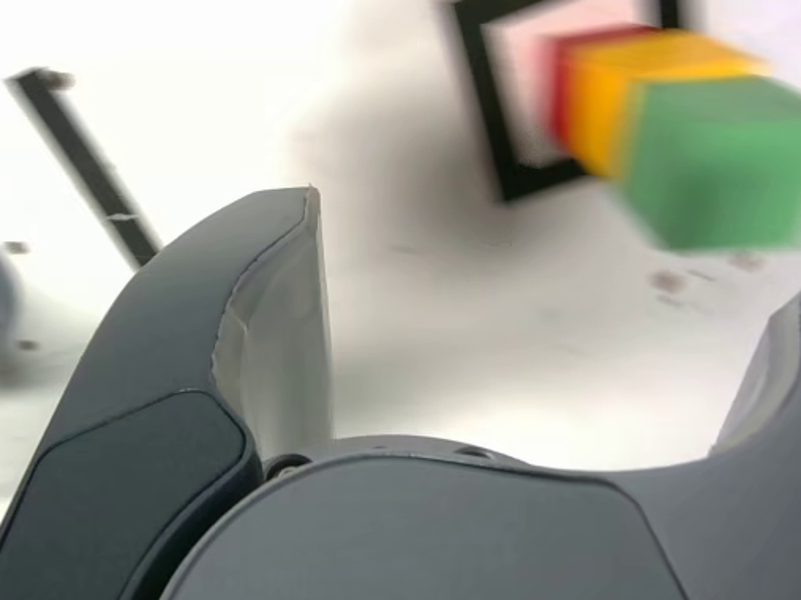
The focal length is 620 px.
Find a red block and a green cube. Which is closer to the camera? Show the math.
Red block: pixel (560, 45), depth ≈ 25.6 cm
Green cube: pixel (724, 152), depth ≈ 16.9 cm
Depths: 16.9 < 25.6
Closer: green cube
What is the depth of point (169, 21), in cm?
26.4
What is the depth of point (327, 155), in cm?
29.6
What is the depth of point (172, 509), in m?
0.062
